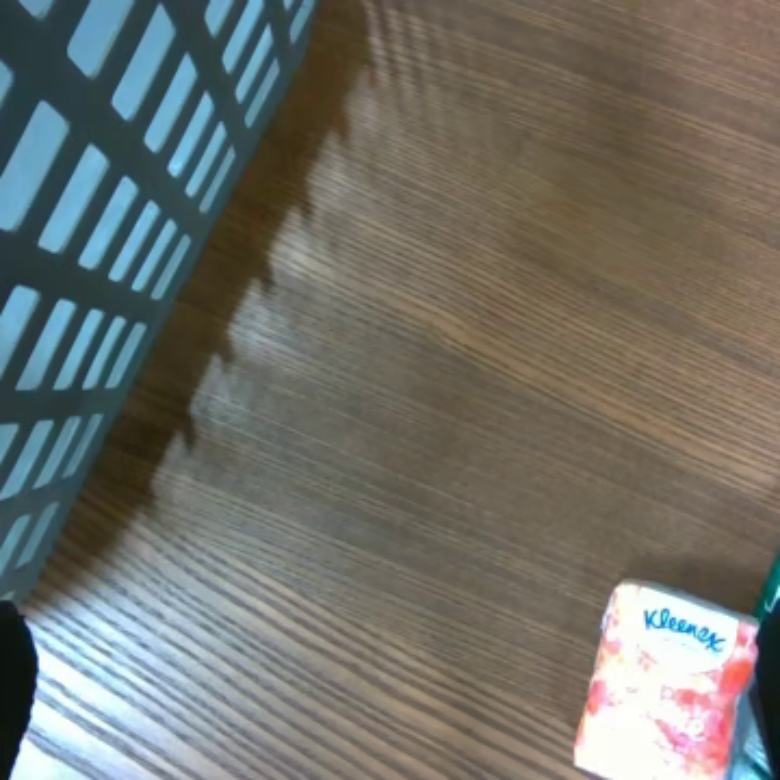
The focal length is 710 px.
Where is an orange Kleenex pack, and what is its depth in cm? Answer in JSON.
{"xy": [670, 683], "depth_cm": 26.2}
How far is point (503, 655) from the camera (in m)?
0.295
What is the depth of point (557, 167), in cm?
30.6
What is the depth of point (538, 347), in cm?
30.1
